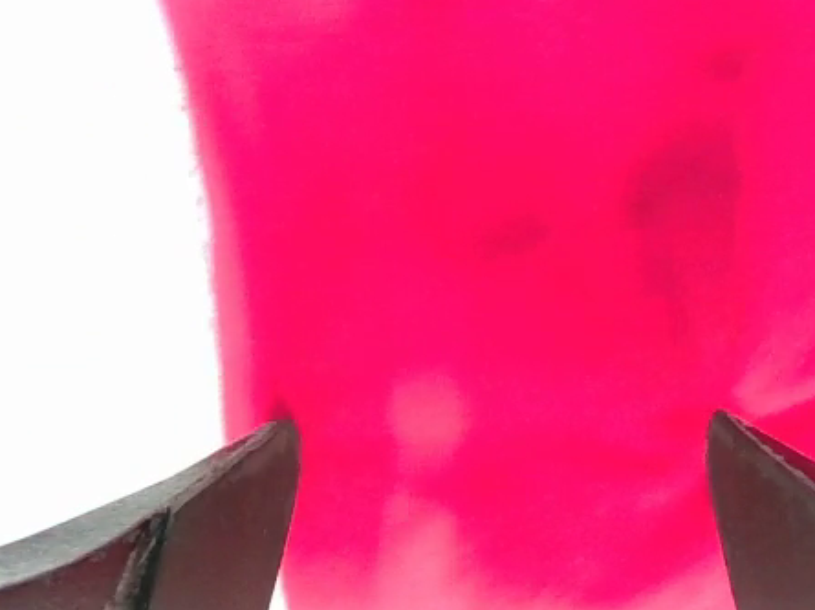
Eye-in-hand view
### Give the straight-line distance between the red cloth @ [575, 180] and the tool tip. Report lengths in cm. No need to be exact. Leave out the unit.
5

